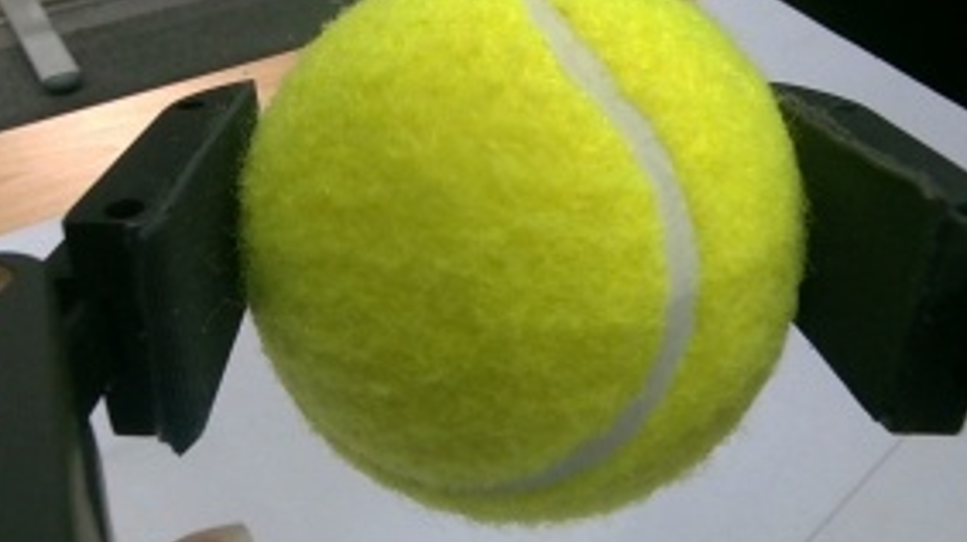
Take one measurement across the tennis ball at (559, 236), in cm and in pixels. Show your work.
Real size ≈ 6.7 cm
Opposite edges: (241, 236), (800, 236)
Size in pixels = 800 − 241 = 559 px
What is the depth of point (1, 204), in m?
0.37
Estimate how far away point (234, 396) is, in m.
0.29
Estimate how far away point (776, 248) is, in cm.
8.4
